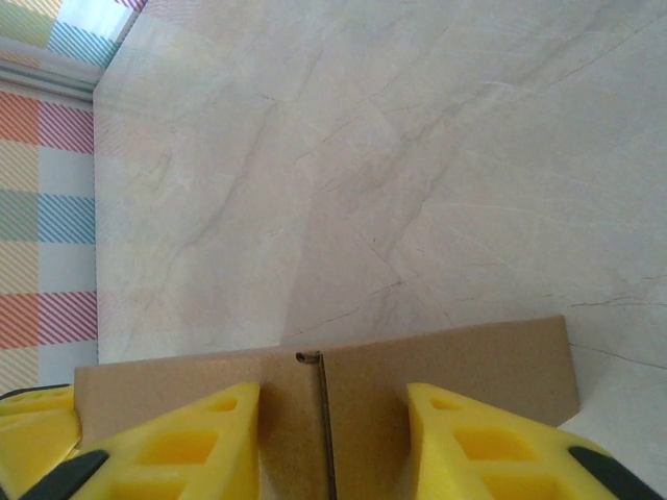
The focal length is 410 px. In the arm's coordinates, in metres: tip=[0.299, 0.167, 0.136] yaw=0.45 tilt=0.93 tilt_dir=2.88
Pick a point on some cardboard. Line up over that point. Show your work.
Cardboard: at (335, 431)
Spot straight below the gripper: (335, 405)
Gap right in the picture ≈ 0.009 m
Gap up in the picture ≈ -0.001 m
Picture right, in the arm's axes = (cos(yaw), sin(yaw)) = (cos(0.45), sin(0.45)) = (0.900, 0.435)
Picture up, in the arm's axes = (-sin(yaw), cos(yaw)) = (-0.435, 0.900)
Move = gap right · picture right + gap up · picture up = 0.009 · (0.900, 0.435) + (-0.001) · (-0.435, 0.900) = (0.009, 0.003) m
Target = tip + move = (0.299, 0.167) + (0.009, 0.003) = (0.308, 0.170) m
Length of the move = √(0.009² + 0.003²) = 0.009 m
Lined up before moving (within 0.02 m)? 0.009 < 0.02, so yes
